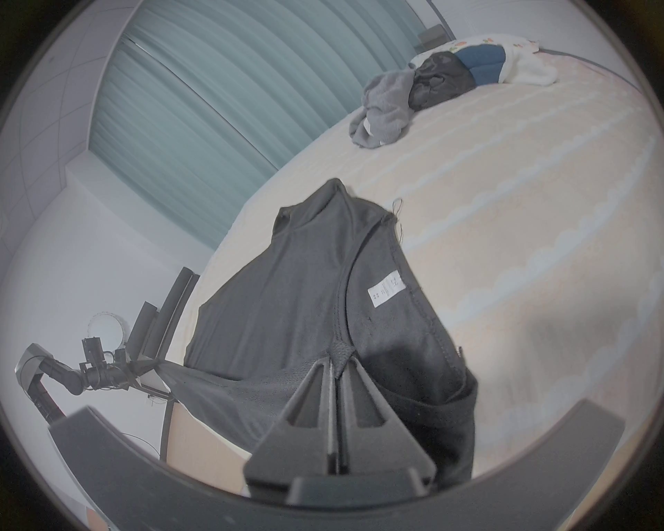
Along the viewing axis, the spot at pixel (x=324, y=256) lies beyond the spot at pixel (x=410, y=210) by 1.8 inches.
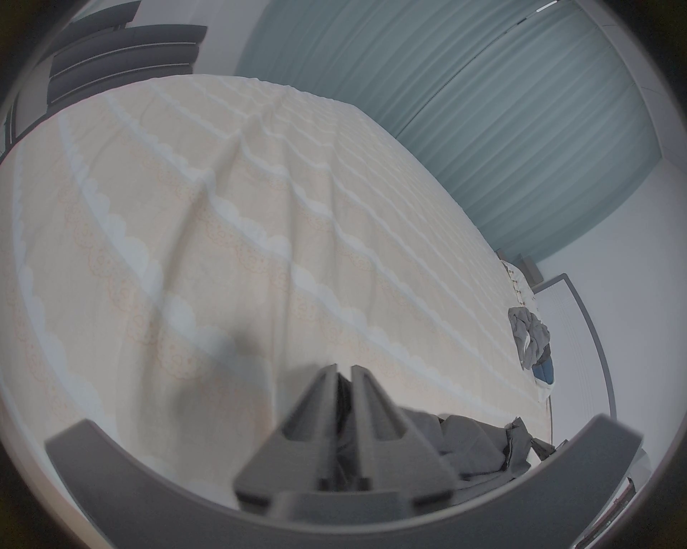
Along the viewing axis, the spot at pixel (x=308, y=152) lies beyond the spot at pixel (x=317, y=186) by 1.4 inches.
